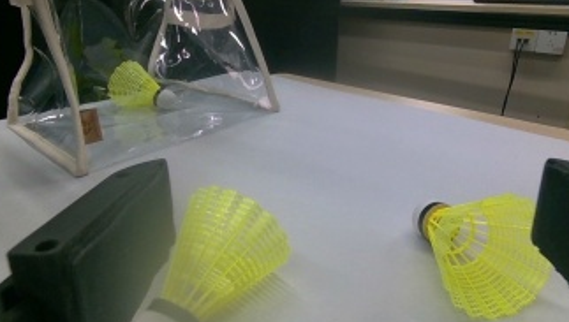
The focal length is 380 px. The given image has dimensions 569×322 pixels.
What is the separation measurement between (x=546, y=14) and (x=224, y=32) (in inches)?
40.06

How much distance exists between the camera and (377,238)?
25.4cm

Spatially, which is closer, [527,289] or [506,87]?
[527,289]

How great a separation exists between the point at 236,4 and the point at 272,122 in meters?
0.154

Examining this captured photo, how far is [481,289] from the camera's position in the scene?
0.198 meters

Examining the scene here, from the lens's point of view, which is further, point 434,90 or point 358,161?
point 434,90

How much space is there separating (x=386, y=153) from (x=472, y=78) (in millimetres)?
1045

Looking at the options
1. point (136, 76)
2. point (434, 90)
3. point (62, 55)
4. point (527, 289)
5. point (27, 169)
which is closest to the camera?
point (527, 289)

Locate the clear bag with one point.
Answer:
[78,124]

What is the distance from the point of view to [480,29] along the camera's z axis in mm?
1162

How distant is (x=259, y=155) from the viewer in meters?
0.387

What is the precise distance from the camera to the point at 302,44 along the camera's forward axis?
1157 millimetres

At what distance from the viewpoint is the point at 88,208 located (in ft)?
0.221

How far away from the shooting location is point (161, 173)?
0.277 feet

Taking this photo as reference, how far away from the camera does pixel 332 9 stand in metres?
1.186

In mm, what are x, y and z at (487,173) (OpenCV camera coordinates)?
(181, 11, 327)

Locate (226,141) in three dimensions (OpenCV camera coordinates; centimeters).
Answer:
(-6.2, -2.1, 42.3)

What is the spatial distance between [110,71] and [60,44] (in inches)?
3.71
